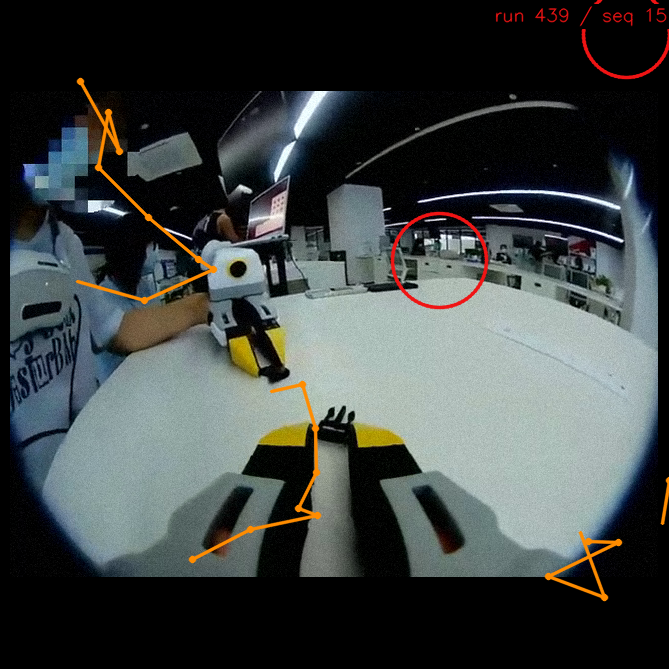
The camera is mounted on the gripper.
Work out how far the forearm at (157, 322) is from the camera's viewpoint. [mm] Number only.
280
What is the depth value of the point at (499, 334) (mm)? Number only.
233
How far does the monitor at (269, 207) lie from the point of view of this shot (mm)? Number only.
733
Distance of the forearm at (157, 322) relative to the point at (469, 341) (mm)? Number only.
481
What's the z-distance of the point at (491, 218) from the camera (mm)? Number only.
3635
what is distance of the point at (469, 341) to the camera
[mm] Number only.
224
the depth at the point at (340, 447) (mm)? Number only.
112
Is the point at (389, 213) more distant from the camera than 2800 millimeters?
yes
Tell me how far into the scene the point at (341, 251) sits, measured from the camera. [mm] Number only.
4863
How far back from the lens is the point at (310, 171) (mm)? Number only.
3647
